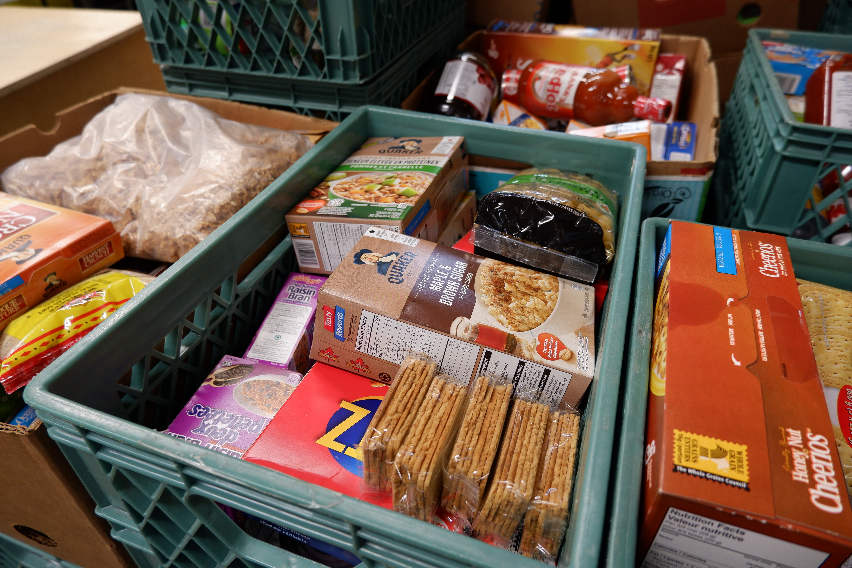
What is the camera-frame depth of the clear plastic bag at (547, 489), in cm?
34.1
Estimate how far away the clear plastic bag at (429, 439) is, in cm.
35.8
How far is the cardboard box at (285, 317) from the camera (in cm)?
51.8
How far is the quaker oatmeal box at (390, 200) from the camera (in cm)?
54.6
